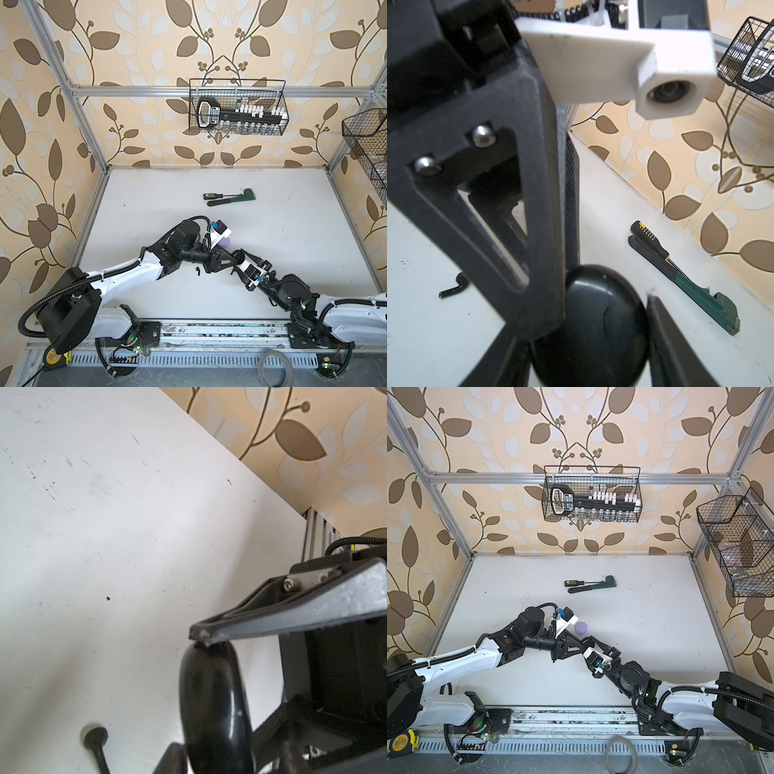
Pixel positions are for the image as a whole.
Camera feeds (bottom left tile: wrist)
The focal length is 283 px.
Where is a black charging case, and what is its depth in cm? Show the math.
Location: (216, 717)
Endpoints: (182, 724), (249, 714)
Size in pixels = sqrt((249 - 182)^2 + (724 - 714)^2) = 68 px
Real size: about 2.1 cm
Distance = focal length * real size / size in pixels = 283 * 2.1 / 68 = 8.7 cm
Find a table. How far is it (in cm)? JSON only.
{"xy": [6, 542], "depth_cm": 24.0}
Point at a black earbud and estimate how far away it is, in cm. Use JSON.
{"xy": [96, 750], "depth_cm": 20.0}
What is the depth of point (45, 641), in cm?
22.2
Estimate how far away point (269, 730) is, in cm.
13.5
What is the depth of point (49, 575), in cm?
24.7
